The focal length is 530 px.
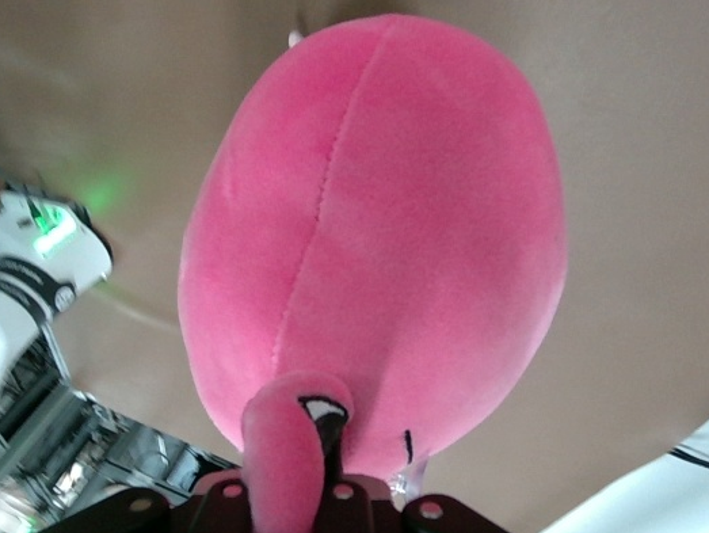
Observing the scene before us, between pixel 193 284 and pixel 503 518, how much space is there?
1149 millimetres

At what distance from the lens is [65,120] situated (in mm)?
741

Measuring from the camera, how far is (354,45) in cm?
16.5

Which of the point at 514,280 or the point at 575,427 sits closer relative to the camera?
the point at 514,280

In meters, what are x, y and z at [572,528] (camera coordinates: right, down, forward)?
(0.435, 0.523, 1.047)

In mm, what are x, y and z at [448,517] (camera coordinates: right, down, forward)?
(19, 52, 108)

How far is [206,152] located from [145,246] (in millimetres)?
268

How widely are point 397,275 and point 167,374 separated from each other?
1.150 m

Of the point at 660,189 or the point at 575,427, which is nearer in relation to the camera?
the point at 660,189

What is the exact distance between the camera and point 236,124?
175mm

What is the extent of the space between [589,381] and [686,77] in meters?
0.440

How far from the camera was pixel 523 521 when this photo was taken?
109.2 centimetres

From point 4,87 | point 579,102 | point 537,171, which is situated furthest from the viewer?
point 4,87

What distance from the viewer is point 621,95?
0.493 meters

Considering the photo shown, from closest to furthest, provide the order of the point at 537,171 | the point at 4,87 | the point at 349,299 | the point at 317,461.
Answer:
the point at 317,461 → the point at 349,299 → the point at 537,171 → the point at 4,87

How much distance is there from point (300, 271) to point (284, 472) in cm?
5.4

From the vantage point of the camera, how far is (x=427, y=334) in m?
0.142

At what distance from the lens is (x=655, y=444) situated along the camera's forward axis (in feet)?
2.628

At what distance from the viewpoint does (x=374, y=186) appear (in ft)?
0.476

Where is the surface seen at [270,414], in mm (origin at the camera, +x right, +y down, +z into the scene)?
(-18, 32, 114)

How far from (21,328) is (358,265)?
2.683ft

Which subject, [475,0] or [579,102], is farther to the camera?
[579,102]

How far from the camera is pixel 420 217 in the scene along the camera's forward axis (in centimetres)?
14.5
